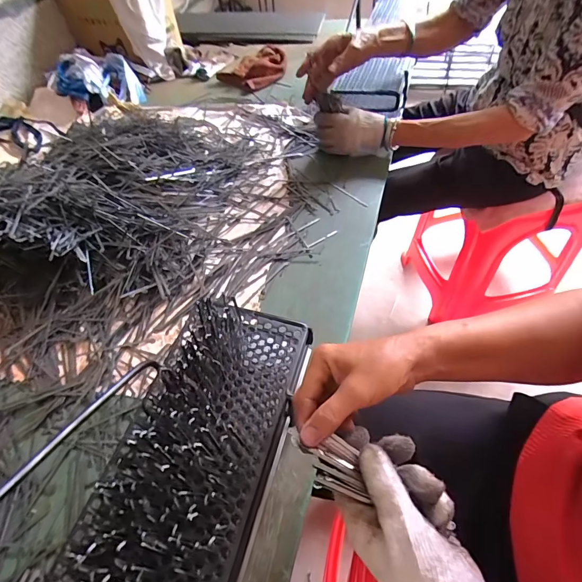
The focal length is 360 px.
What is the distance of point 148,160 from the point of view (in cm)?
73.0

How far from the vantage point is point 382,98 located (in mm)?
768

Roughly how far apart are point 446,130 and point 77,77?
1022 mm

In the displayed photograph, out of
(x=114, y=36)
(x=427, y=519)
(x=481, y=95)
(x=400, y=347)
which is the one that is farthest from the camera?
(x=114, y=36)

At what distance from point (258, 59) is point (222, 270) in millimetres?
789

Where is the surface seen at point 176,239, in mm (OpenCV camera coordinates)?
(-200, -90, 626)

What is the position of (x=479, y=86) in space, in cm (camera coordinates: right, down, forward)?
(44.3, -48.2, 84.0)

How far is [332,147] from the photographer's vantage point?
751mm

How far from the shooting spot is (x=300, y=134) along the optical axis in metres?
0.83

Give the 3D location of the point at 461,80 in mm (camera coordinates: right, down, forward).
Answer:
(1043, -1286, 2180)

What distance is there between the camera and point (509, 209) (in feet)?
2.71

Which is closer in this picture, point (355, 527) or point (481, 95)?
point (355, 527)

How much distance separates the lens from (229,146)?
2.747 feet

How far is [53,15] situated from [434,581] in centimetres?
166.5

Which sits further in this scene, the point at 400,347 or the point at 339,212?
the point at 339,212

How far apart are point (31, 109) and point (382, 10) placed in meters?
1.16

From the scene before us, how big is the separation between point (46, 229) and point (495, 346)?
633mm

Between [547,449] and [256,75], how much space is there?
1120 mm

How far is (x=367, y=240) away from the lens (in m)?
0.62

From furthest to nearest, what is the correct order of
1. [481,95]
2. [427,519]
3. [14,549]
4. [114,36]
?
[114,36] > [481,95] > [14,549] > [427,519]

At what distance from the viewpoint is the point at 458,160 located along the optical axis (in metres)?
0.84

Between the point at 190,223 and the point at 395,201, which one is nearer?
the point at 190,223

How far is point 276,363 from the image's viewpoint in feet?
1.28
